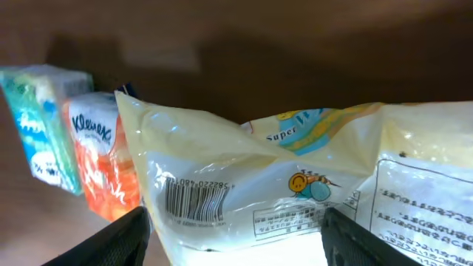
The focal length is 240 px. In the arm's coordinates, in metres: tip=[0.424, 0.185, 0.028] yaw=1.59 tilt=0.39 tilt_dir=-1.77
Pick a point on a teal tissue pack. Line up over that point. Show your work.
Teal tissue pack: at (41, 133)
Spot straight below the gripper: (233, 220)
Gap right in the image ≈ -0.135 m
Gap up in the image ≈ 0.014 m
Image right, in the arm's axes = (cos(yaw), sin(yaw)) = (cos(1.59), sin(1.59)) = (-0.019, 1.000)
Image up, in the arm's axes = (-sin(yaw), cos(yaw)) = (-1.000, -0.019)
Move = gap right × image right + gap up × image up = -0.135 × (-0.019, 1.000) + 0.014 × (-1.000, -0.019) = (-0.011, -0.135) m
Goal = tip + move = (0.424, 0.185) + (-0.011, -0.135) = (0.413, 0.050) m
Length of the move = √((-0.011)² + (-0.135)²) = 0.135 m
Lined up before moving (within 0.02 m)? 0.135 ≥ 0.02, so no
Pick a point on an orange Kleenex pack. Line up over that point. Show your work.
Orange Kleenex pack: at (99, 154)
Spot straight below the gripper: (233, 220)
Gap right in the image ≈ -0.084 m
Gap up in the image ≈ 0.009 m
Image right, in the arm's axes = (cos(yaw), sin(yaw)) = (cos(1.59), sin(1.59)) = (-0.019, 1.000)
Image up, in the arm's axes = (-sin(yaw), cos(yaw)) = (-1.000, -0.019)
Move = gap right × image right + gap up × image up = -0.084 × (-0.019, 1.000) + 0.009 × (-1.000, -0.019) = (-0.007, -0.084) m
Goal = tip + move = (0.424, 0.185) + (-0.007, -0.084) = (0.417, 0.101) m
Length of the move = √((-0.007)² + (-0.084)²) = 0.084 m
Lined up before moving (within 0.02 m)? 0.084 ≥ 0.02, so no
